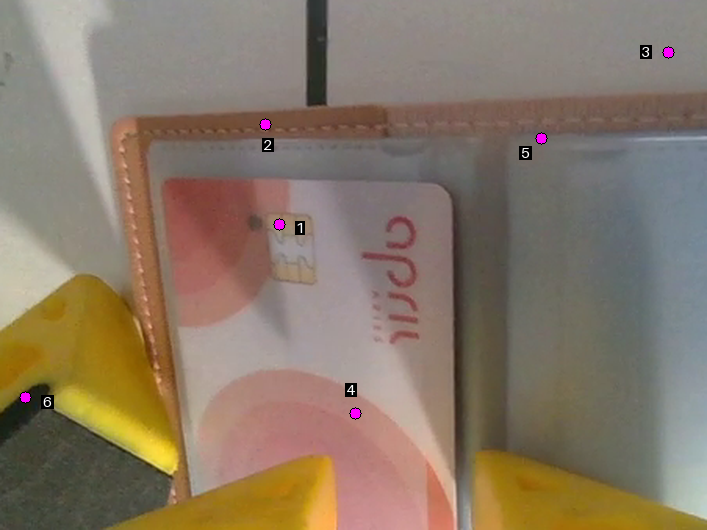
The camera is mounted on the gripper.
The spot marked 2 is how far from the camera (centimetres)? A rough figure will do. 10
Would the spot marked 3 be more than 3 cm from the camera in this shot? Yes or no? Yes.
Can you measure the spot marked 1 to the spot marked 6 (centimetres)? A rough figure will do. 5
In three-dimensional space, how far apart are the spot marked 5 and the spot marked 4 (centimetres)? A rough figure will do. 5
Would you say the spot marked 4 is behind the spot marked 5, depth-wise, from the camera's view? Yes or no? Yes.
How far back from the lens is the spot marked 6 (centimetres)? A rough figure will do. 10
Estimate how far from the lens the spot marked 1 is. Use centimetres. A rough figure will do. 10
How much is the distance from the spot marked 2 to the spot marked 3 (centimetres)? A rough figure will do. 6
